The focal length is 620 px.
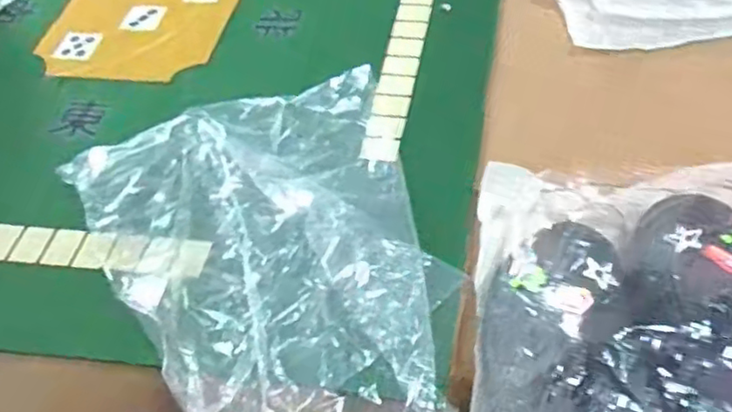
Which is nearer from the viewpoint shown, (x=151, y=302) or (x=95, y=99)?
(x=151, y=302)

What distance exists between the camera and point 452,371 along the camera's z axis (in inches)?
19.54

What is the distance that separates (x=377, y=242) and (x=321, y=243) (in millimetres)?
49

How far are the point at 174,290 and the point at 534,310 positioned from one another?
0.977ft

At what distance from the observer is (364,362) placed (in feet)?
1.639

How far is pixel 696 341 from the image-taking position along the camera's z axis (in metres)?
0.360

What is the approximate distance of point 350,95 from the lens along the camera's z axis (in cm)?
64.8

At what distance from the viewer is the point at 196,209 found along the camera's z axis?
61.2cm

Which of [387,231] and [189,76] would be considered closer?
[387,231]

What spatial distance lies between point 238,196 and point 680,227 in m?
0.387

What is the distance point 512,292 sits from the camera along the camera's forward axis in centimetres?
45.2

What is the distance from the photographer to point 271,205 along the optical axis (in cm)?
58.3

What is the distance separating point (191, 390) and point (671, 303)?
35.8 cm

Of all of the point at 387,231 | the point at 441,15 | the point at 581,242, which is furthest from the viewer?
the point at 441,15

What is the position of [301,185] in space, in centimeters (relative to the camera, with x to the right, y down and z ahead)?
(-5.8, -1.8, 60.4)

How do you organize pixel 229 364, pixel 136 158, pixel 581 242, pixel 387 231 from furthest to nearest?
pixel 136 158
pixel 387 231
pixel 229 364
pixel 581 242

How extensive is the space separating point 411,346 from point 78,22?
0.581 meters

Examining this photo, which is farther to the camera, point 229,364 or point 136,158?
point 136,158

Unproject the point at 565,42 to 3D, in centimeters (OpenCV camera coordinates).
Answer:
(22.6, -18.5, 69.0)

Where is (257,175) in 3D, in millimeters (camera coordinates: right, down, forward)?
(-98, -28, 614)

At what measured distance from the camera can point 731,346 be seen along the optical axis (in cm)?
35.6

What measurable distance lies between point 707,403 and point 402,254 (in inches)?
11.03

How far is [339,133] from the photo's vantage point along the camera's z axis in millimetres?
644
